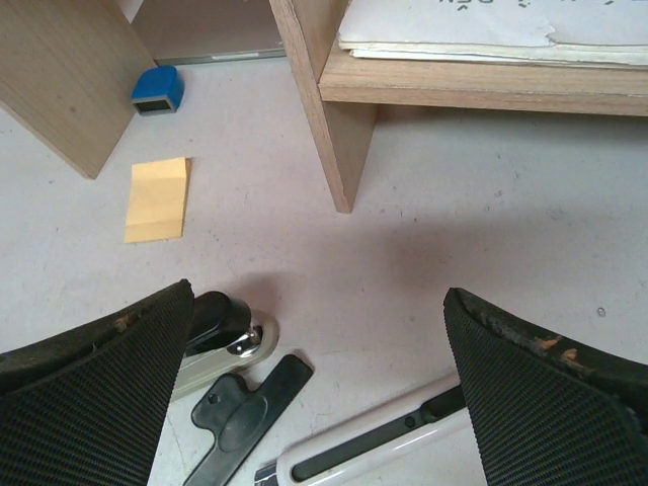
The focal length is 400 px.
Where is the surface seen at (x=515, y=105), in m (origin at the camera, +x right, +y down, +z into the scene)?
(0.086, -0.063, 0.178)

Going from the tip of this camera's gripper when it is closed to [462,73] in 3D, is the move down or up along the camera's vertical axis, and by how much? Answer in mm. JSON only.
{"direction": "up", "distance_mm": 97}

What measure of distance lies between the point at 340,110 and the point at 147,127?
24.4 cm

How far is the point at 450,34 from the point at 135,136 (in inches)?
12.77

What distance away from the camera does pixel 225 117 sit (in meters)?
0.380

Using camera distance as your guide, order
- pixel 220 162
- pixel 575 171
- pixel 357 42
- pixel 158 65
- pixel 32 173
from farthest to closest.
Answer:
pixel 158 65 > pixel 32 173 > pixel 220 162 > pixel 575 171 > pixel 357 42

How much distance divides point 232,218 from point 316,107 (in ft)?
0.464

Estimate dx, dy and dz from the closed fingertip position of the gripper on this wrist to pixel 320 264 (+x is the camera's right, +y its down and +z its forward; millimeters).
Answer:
(0, -5, 141)

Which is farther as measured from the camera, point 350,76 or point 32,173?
point 32,173

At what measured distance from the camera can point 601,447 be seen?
6.7 centimetres

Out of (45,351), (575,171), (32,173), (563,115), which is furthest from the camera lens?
(32,173)

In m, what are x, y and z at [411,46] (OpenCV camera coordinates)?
(0.041, -0.093, 0.184)

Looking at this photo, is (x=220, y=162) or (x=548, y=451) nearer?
(x=548, y=451)

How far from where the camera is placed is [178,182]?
1.138 ft

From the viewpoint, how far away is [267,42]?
40.3 centimetres

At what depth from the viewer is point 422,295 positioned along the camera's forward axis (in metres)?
0.266

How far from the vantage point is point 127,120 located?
0.401m

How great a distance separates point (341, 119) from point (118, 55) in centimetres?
26.6

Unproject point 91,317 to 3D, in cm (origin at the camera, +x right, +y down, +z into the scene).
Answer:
(-17.9, 5.4, 30.8)

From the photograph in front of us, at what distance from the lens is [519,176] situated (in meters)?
0.291

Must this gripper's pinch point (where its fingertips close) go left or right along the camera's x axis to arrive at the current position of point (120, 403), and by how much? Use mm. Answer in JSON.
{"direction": "left", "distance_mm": 47}

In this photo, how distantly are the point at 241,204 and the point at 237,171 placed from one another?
0.035 m

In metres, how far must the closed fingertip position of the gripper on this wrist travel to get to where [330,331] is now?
0.124

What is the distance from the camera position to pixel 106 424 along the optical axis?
3.57 inches

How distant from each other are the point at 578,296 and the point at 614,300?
0.019 metres

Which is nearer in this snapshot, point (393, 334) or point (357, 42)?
point (357, 42)

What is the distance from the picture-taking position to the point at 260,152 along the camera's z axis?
0.351 metres
